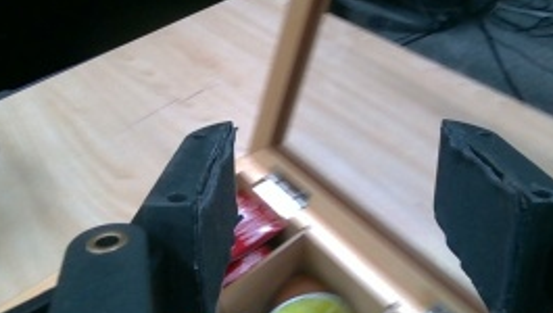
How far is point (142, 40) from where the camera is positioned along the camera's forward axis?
1.957ft

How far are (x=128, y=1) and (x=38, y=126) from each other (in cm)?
91.7

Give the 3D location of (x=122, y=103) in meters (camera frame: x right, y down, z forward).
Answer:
(-0.171, -0.060, 0.509)

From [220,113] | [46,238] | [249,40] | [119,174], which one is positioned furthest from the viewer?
[249,40]

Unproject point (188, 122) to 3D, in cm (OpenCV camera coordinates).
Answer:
(-9.1, -3.7, 47.8)

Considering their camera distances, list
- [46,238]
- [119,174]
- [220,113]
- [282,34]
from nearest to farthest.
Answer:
[282,34] < [46,238] < [119,174] < [220,113]

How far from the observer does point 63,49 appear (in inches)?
48.87

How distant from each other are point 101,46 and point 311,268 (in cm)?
120.4

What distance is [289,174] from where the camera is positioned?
0.308m

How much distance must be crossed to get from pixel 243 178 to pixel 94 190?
0.566 feet

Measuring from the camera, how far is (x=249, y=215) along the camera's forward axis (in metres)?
0.313

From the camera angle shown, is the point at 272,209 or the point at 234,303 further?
the point at 272,209

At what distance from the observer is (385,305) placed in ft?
0.821

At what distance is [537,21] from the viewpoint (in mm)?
1683

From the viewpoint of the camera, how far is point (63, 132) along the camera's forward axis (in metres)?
0.481

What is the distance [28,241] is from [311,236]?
0.827 feet

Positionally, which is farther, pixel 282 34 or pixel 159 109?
pixel 159 109

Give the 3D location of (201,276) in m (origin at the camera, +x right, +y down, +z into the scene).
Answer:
(-0.012, 0.019, 0.074)

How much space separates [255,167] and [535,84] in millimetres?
1425

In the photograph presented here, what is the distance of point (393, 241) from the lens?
259mm

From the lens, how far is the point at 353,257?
26.9 centimetres

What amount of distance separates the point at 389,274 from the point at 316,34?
14.9 cm

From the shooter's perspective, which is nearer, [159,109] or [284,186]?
[284,186]
